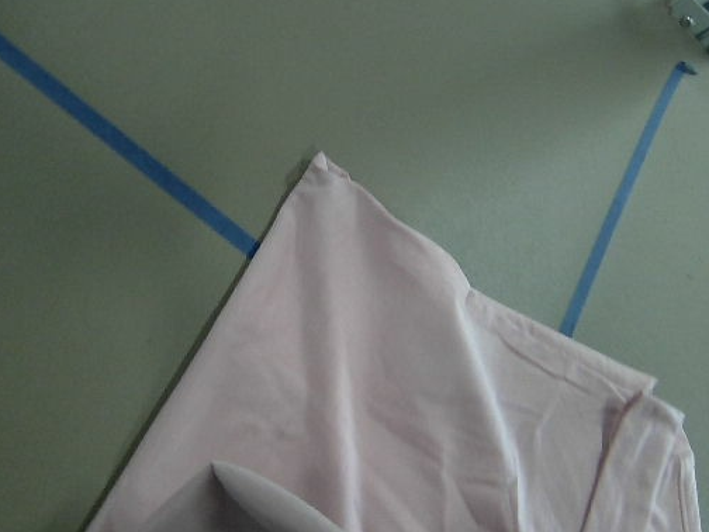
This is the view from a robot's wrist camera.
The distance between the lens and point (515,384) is 389 mm.
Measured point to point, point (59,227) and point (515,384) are 263 mm apart.
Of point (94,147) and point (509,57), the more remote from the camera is point (509,57).
